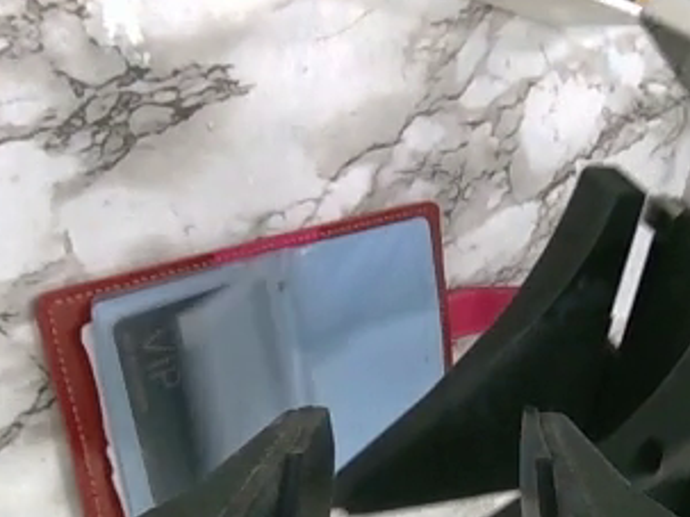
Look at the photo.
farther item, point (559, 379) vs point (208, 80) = Point (208, 80)
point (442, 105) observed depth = 0.36 meters
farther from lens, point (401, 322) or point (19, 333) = Point (401, 322)
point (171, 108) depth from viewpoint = 0.29 meters
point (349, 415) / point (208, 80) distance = 0.13 meters
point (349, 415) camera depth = 0.34 meters
